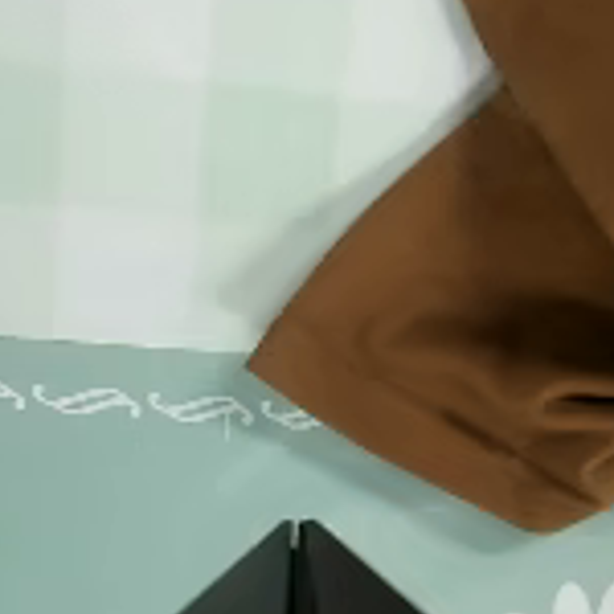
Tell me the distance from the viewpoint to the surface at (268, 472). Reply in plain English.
Approximately 12.5 inches.

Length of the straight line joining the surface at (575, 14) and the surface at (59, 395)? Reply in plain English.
The distance is about 7.7 inches.

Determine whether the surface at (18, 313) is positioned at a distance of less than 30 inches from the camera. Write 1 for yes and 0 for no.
1

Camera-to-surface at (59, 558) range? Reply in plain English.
Close to 12.4 inches.

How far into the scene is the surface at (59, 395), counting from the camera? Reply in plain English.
It's 11.9 inches away.

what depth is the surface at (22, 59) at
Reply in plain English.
Close to 10.8 inches.

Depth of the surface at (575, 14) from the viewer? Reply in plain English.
Roughly 11.0 inches from the viewpoint.

